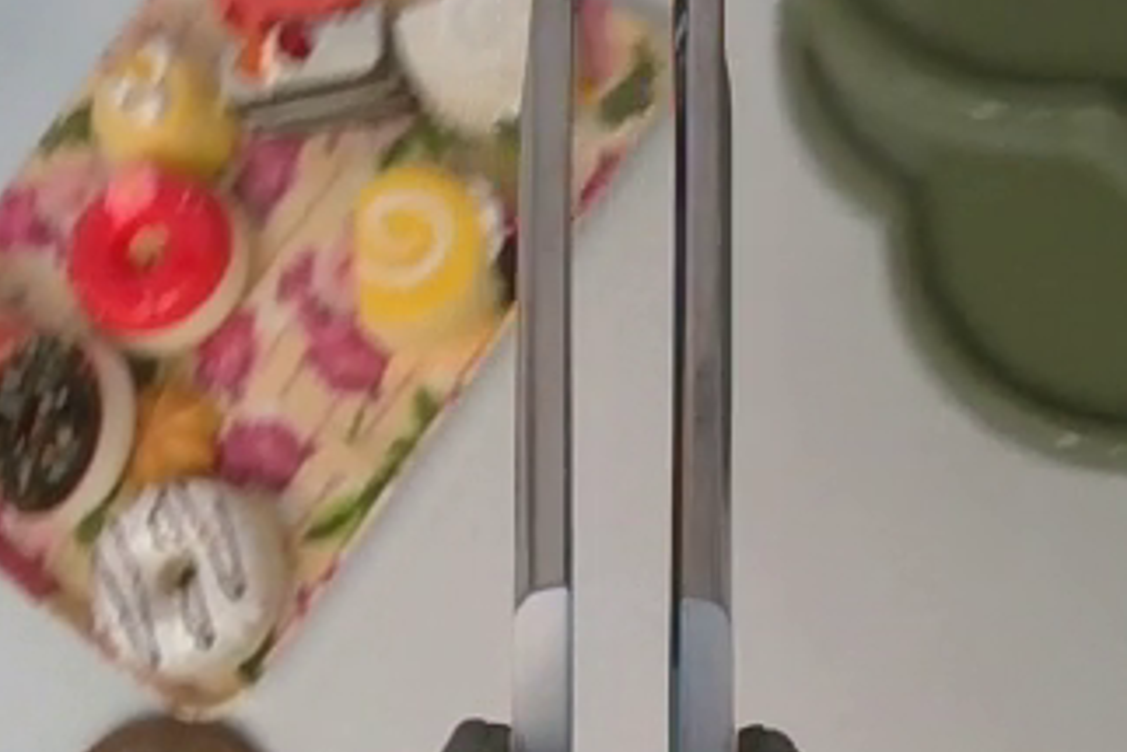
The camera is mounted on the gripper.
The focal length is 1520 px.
Question: If a hook dragged the red pastry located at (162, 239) horizontally until it reached the nearer side edge of the picture, would it move left or right?
(1) right
(2) left
Answer: (2) left

Question: To set a sponge in the opposite half of the image from the red pastry, should the robot put it in the right or left half?
(1) left
(2) right
Answer: (2) right

